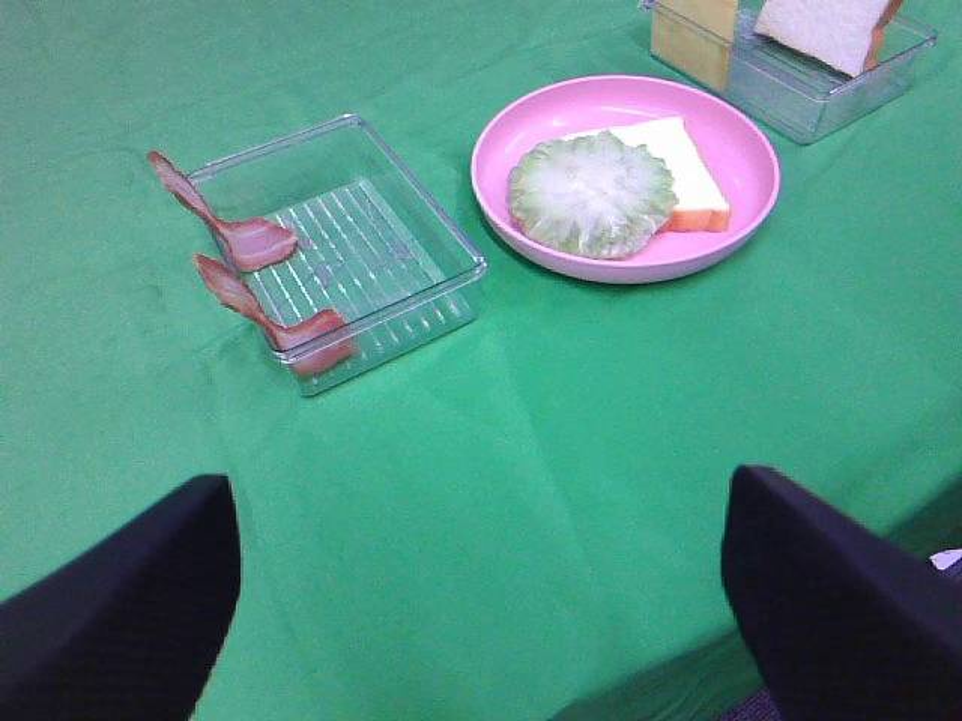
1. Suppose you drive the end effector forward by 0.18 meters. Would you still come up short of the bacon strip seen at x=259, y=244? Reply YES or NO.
YES
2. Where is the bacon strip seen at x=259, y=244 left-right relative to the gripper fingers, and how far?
left: 15 centimeters
